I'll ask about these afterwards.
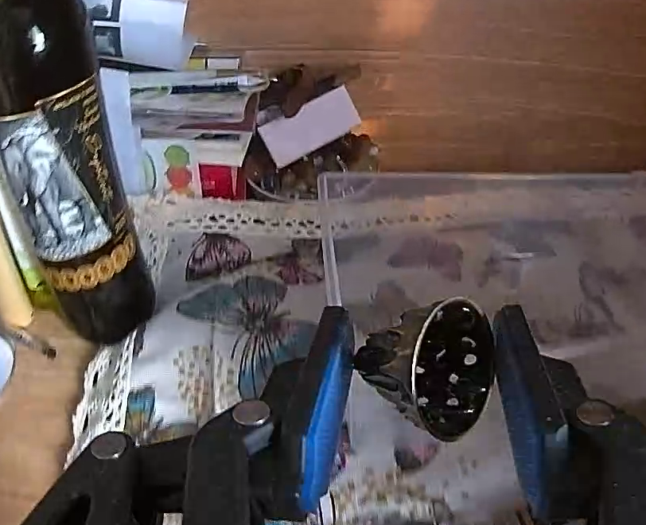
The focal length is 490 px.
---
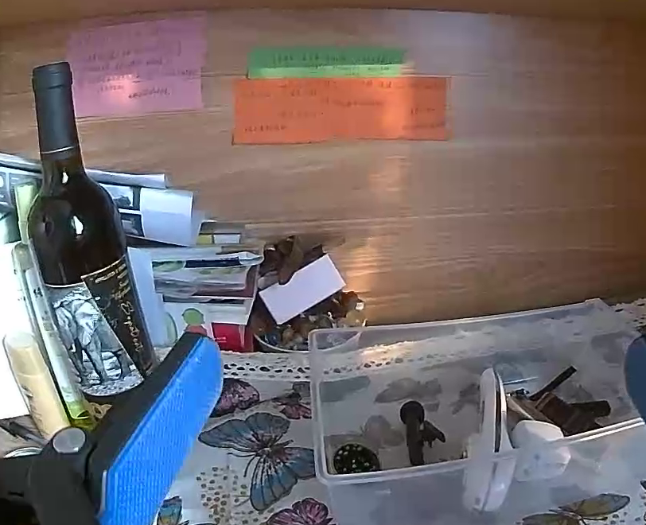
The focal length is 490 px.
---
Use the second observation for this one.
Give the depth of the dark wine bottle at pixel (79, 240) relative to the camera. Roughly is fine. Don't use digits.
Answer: Two hundred eighty-two millimetres.
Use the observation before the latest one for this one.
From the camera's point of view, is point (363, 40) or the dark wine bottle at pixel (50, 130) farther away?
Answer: Point (363, 40).
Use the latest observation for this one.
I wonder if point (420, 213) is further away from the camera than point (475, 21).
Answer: Yes.
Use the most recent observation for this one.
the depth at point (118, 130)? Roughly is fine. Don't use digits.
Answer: Four hundred thirty-four millimetres.
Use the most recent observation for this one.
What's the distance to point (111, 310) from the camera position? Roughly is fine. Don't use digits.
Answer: Three hundred one millimetres.
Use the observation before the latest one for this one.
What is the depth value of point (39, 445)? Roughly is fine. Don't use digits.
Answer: Two hundred thirty-seven millimetres.
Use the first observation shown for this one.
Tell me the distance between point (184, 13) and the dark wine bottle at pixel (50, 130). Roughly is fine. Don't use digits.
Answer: One hundred millimetres.
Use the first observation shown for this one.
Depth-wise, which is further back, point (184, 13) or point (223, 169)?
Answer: Point (223, 169).
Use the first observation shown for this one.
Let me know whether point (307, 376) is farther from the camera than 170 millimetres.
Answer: No.
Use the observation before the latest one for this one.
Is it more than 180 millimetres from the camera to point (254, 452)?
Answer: No.
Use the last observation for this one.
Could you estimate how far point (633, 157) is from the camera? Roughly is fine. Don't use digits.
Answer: Four hundred seventy-six millimetres.
